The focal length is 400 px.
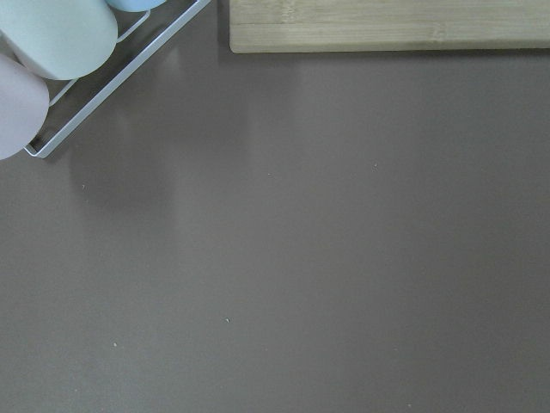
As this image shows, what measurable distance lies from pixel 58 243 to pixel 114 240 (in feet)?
0.18

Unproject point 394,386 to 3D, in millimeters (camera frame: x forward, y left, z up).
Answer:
(378, -112, -168)

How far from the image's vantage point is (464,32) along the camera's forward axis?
0.36 m

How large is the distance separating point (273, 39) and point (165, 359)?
0.32 metres

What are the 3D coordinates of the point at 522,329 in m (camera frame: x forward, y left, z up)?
(0.374, -0.232, -0.114)

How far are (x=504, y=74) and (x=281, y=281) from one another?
0.28 m

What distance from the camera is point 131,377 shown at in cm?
38.3

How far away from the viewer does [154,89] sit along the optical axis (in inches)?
14.92

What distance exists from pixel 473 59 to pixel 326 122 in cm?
14.9

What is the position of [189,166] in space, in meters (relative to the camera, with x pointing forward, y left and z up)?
(0.379, 0.082, 0.040)

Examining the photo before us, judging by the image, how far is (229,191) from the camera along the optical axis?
0.38 metres

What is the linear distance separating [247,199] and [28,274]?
22.4cm

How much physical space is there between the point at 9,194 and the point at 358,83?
0.35m

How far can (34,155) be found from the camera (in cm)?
37.0

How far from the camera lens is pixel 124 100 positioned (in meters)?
0.38

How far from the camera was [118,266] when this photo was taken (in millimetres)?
382

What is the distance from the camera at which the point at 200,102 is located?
378 millimetres

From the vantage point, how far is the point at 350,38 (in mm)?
358
